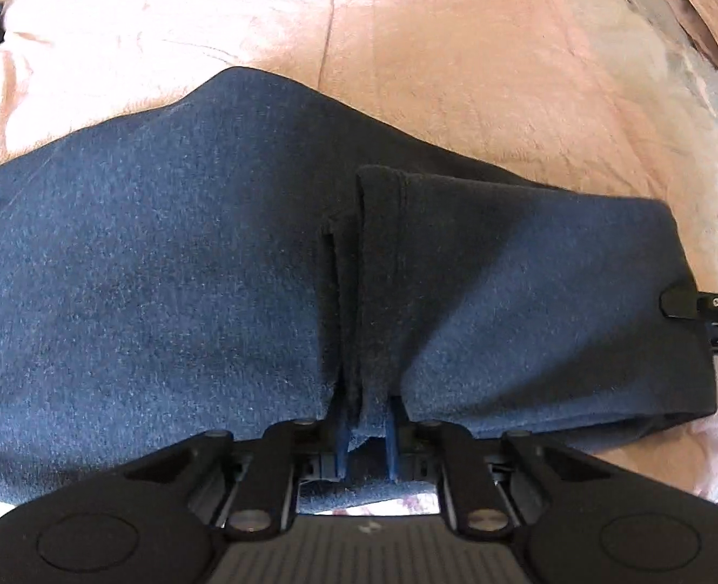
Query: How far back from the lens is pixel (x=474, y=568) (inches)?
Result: 1.9 inches
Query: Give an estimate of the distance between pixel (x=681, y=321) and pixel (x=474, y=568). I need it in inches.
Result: 9.6 inches
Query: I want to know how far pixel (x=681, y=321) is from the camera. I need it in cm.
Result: 19.8 centimeters
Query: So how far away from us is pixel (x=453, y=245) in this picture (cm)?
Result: 17.2 centimeters
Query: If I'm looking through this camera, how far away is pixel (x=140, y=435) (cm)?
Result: 14.1 centimeters
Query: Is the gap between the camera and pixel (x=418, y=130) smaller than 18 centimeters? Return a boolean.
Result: False
